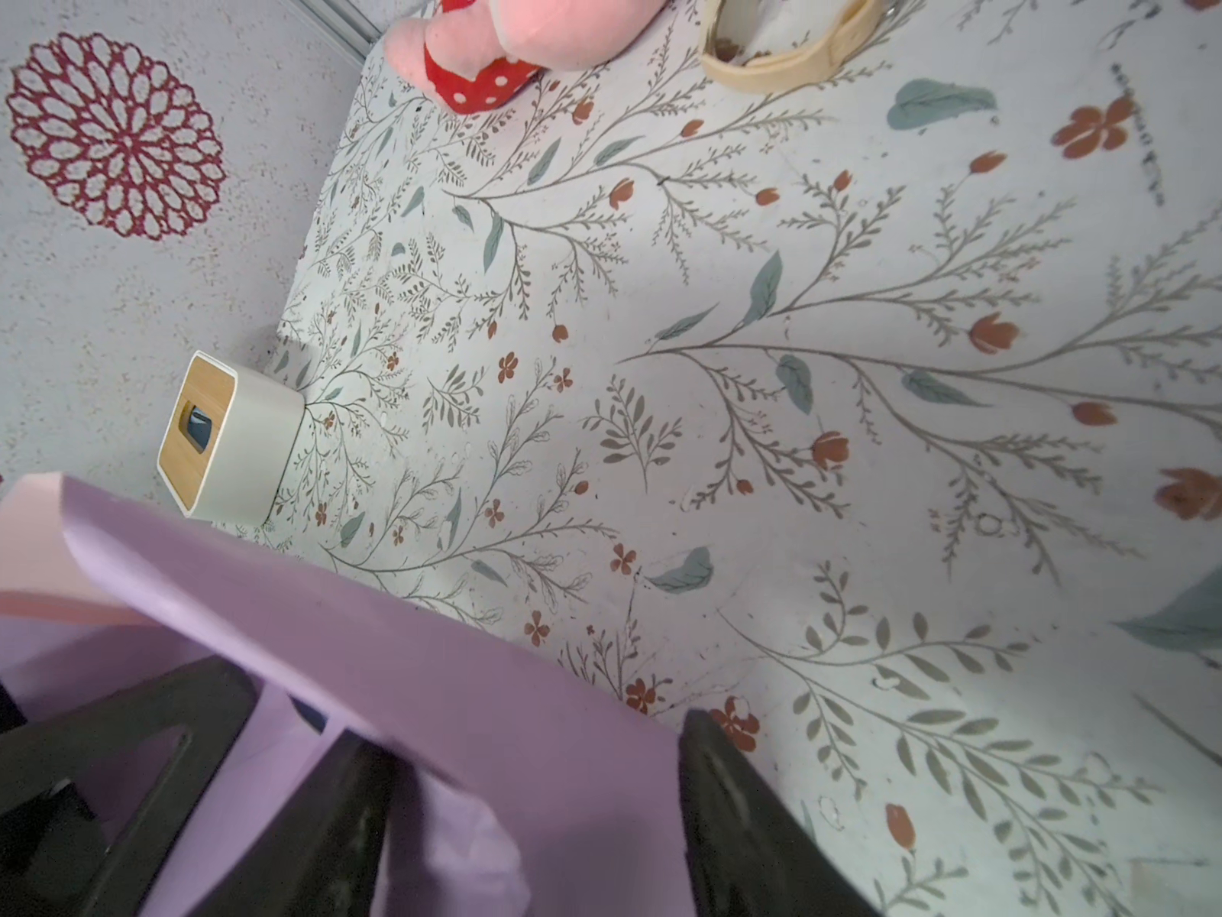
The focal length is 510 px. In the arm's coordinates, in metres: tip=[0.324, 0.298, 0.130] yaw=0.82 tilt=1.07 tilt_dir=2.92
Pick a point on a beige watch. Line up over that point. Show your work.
Beige watch: pixel (777, 71)
Where the gripper would land: (531, 737)
Gap right in the picture ≈ 0.054 m
Gap up in the picture ≈ 0.217 m
Picture right, in the arm's axes = (cos(yaw), sin(yaw)) = (cos(0.82), sin(0.82)) = (0.682, 0.731)
Picture up, in the arm's axes = (-sin(yaw), cos(yaw)) = (-0.731, 0.682)
Move = gap right × picture right + gap up × picture up = 0.054 × (0.682, 0.731) + 0.217 × (-0.731, 0.682) = (-0.122, 0.187) m
Target = tip + move = (0.324, 0.298) + (-0.122, 0.187) = (0.202, 0.485) m
Distance to move = √((-0.122)² + 0.187²) = 0.223 m
Lined up already (within 0.02 m)? 0.223 ≥ 0.02, so no
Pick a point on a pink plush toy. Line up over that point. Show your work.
Pink plush toy: pixel (472, 55)
Where the gripper would land: (531, 737)
Gap right in the picture ≈ -0.078 m
Gap up in the picture ≈ 0.311 m
Picture right, in the arm's axes = (cos(yaw), sin(yaw)) = (cos(0.82), sin(0.82)) = (0.682, 0.731)
Picture up, in the arm's axes = (-sin(yaw), cos(yaw)) = (-0.731, 0.682)
Move = gap right × picture right + gap up × picture up = -0.078 × (0.682, 0.731) + 0.311 × (-0.731, 0.682) = (-0.281, 0.155) m
Target = tip + move = (0.324, 0.298) + (-0.281, 0.155) = (0.043, 0.453) m
Distance to move = √((-0.281)² + 0.155²) = 0.321 m
Lined up already (within 0.02 m)? 0.321 ≥ 0.02, so no
